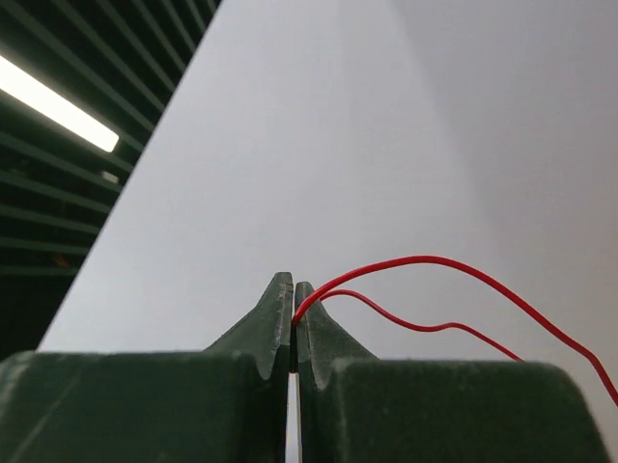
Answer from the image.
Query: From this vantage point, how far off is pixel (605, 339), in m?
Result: 0.61 metres
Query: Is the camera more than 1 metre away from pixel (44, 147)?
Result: yes
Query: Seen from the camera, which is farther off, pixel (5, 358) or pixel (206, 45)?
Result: pixel (5, 358)
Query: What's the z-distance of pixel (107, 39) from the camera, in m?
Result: 1.98 metres
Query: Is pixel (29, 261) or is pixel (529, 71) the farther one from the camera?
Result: pixel (29, 261)
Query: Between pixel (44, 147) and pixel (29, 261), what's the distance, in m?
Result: 0.64 metres
